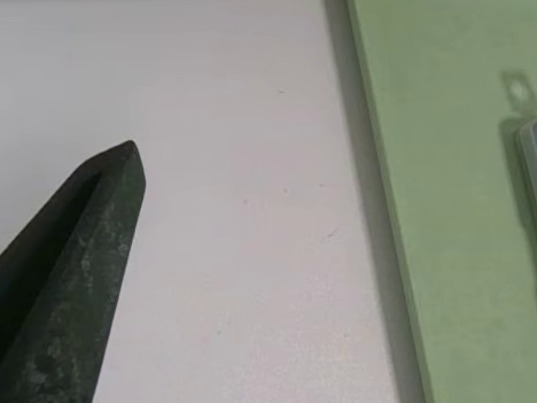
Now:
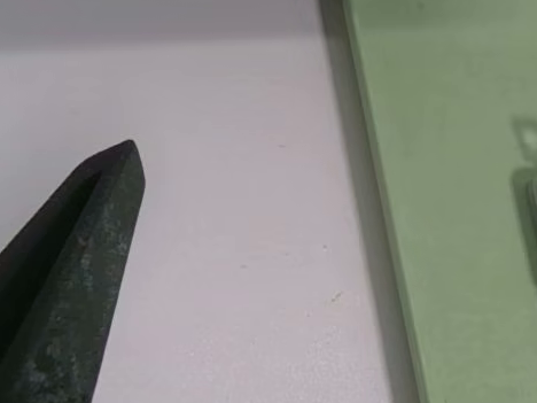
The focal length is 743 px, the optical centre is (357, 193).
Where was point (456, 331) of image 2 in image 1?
[446, 267]
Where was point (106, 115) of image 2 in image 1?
[115, 59]
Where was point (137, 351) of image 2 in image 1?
[144, 278]
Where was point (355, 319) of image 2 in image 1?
[350, 254]
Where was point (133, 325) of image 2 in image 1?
[141, 253]
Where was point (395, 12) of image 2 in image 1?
out of view
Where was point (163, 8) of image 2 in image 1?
out of view
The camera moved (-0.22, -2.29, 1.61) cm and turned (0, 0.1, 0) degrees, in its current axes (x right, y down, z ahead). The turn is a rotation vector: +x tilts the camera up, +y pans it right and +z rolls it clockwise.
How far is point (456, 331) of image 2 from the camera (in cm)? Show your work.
In image 1: (446, 267)
Lens distortion: small
Without the rotation = (446, 267) rotated by (0, -0.1, 0) degrees = (445, 267)
Disparity in y = 267 - 331 = -64 px
Pixels from centre = 267 - 193 = 74 px
Depth = (focal length * move down - pixels from centre * move ahead) / disparity = (743 * (-2.29) - 74 * 1.61) / (-64) = (-1701.47 - 119.14) / (-64) = -1820.61 / (-64) = 28.4 cm
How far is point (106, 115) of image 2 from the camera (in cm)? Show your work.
In image 1: (115, 59)
Lens distortion: small
Without the rotation = (115, 59) rotated by (0, -0.1, 0) degrees = (114, 59)
Disparity in y = 59 - 115 = -56 px
Pixels from centre = 59 - 193 = -134 px
Depth = (focal length * move down - pixels from centre * move ahead) / disparity = (743 * (-2.29) - (-134) * 1.61) / (-56) = (-1701.47 - (-215.74)) / (-56) = -1485.73 / (-56) = 26.5 cm
